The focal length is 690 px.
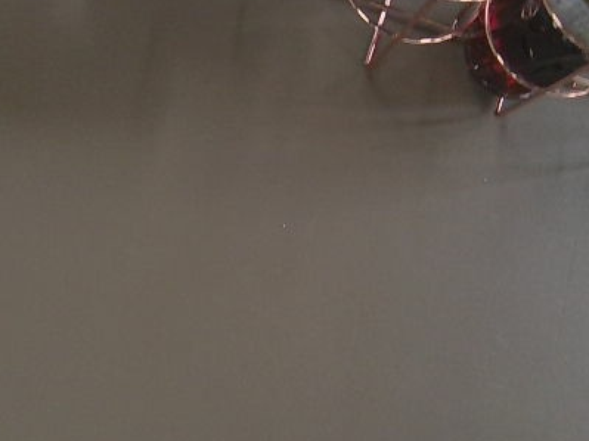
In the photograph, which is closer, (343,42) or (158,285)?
(158,285)

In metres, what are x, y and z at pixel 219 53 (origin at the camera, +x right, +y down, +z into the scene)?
(-0.051, -0.112, 0.460)

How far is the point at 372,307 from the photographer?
44.5 cm

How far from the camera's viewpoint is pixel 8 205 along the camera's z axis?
42.4 centimetres

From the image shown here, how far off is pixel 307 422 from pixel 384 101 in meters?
0.218

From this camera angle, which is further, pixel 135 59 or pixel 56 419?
pixel 135 59

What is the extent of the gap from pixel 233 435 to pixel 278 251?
0.117 metres

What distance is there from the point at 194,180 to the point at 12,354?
0.154m

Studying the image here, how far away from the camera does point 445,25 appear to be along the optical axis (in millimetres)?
484

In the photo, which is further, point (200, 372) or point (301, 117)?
point (301, 117)

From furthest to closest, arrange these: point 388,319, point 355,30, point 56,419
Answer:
point 355,30
point 388,319
point 56,419

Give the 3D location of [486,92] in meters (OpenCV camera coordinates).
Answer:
(0.132, -0.089, 0.481)

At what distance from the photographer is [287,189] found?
0.451 metres

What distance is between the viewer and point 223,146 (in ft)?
1.475

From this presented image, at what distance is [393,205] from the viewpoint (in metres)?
0.459

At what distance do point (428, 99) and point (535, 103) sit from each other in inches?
2.98

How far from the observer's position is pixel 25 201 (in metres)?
0.426

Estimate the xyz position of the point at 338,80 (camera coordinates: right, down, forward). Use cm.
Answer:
(3.0, -9.5, 46.8)

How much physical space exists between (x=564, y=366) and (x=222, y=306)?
8.90 inches

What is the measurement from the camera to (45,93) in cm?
43.8

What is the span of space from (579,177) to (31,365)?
0.379 m

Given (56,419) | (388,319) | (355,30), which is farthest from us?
(355,30)

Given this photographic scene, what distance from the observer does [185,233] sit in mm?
436
